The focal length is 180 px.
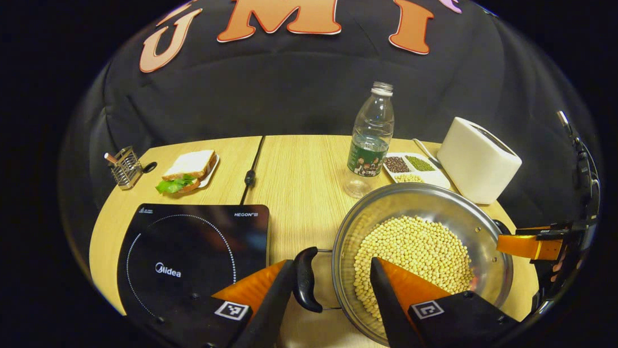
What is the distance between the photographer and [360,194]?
13.40 inches

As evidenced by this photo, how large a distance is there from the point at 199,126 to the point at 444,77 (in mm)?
835

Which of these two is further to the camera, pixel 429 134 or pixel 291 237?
pixel 429 134

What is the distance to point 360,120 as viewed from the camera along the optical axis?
0.267 meters

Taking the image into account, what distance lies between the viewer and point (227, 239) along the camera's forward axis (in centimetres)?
20.6

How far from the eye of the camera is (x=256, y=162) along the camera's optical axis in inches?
17.29

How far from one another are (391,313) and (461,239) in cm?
27.1

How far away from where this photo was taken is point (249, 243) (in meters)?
0.206

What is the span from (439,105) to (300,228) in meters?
0.622

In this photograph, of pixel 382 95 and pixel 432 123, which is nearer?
pixel 382 95

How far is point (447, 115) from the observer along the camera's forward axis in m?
0.489

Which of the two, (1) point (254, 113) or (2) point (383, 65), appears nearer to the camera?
(2) point (383, 65)

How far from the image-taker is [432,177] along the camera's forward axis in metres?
0.373

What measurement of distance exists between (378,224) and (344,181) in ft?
0.424

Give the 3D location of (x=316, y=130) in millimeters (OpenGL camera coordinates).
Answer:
(23, 160, -564)

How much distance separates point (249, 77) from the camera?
0.413 metres

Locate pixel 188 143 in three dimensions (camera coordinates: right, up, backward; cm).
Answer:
(-43.7, 13.1, -53.4)
